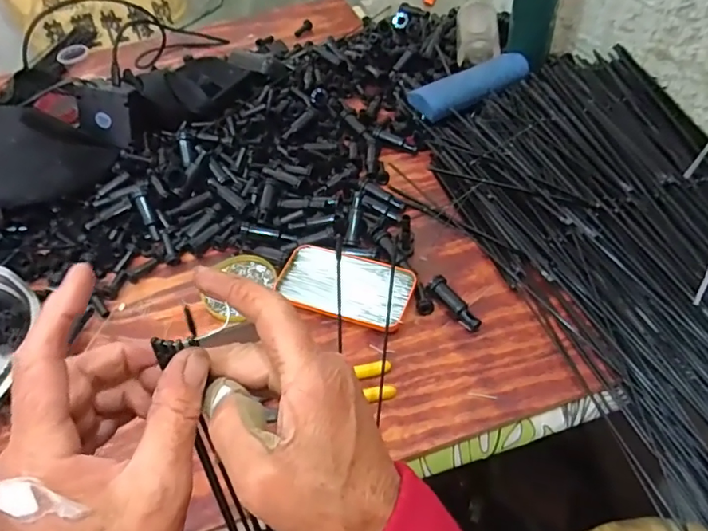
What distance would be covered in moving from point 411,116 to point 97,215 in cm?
43.9

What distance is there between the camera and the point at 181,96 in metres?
0.690

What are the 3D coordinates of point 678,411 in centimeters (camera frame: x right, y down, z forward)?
(29.4, 13.2, 46.3)

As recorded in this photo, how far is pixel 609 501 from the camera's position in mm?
1065

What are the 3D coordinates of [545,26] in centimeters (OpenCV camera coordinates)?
(26.2, -32.6, 70.0)

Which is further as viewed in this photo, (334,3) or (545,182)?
(334,3)

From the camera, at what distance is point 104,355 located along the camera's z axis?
0.856ft

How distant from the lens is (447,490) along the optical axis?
3.758 feet

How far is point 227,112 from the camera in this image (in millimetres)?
731

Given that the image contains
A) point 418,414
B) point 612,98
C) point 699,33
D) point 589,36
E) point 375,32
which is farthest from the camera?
point 375,32

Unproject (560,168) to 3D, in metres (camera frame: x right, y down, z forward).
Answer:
(0.244, -0.114, 0.604)

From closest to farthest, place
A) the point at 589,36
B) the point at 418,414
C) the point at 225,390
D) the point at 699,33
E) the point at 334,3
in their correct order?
1. the point at 225,390
2. the point at 418,414
3. the point at 699,33
4. the point at 589,36
5. the point at 334,3

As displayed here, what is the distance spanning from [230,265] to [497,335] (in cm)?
31.0

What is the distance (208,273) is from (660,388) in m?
0.434

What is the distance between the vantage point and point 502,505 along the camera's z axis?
1101 millimetres

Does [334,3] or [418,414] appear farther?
[334,3]

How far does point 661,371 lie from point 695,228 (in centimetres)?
15.6

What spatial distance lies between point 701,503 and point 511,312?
22.1cm

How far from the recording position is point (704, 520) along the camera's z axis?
16.37 inches

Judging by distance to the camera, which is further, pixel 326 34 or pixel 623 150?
pixel 326 34

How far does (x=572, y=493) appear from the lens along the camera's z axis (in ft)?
3.718

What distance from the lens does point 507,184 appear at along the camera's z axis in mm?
606
